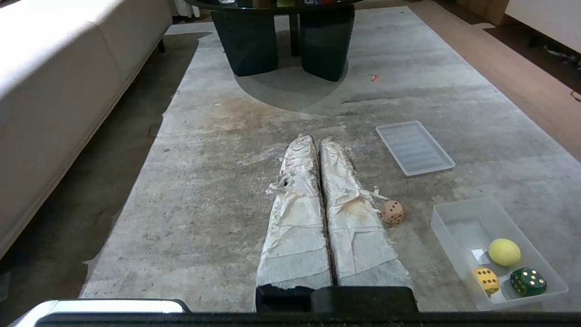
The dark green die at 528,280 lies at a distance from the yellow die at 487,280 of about 3.6 in.
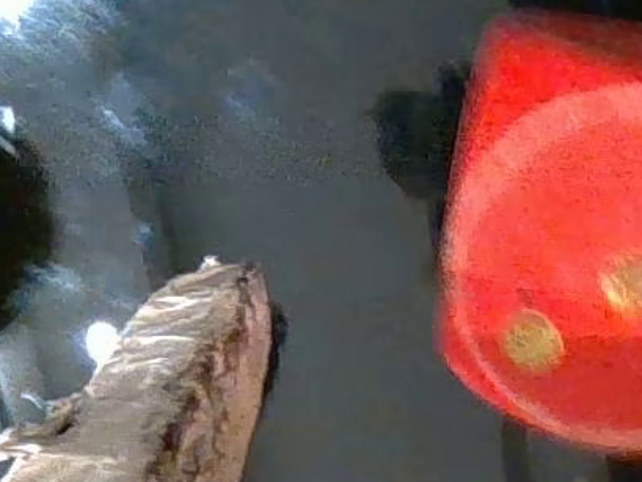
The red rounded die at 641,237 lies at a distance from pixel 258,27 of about 3.0 in.
